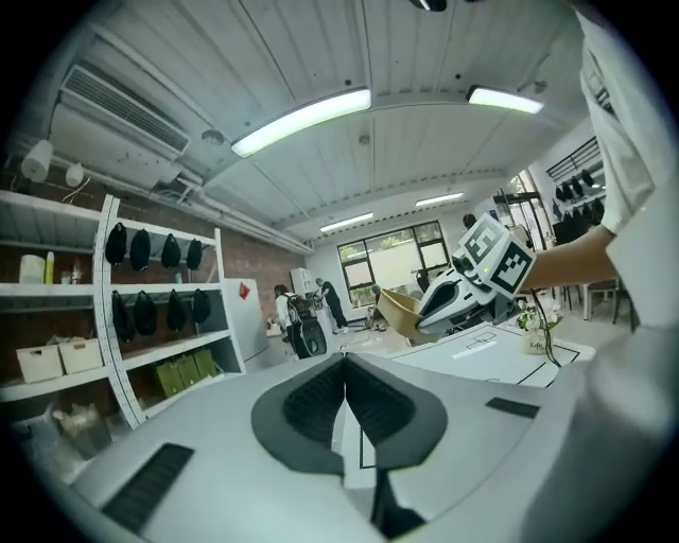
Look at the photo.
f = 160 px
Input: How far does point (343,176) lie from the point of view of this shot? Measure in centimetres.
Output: Around 244.4 centimetres.
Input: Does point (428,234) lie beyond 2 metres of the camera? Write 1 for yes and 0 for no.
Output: 1
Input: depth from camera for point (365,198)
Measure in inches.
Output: Roughly 123.6 inches.
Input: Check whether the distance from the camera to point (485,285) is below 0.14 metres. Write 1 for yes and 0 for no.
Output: 0
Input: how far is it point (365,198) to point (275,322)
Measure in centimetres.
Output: It's about 306.6 centimetres.
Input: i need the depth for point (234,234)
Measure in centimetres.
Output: 247.5 centimetres, roughly.
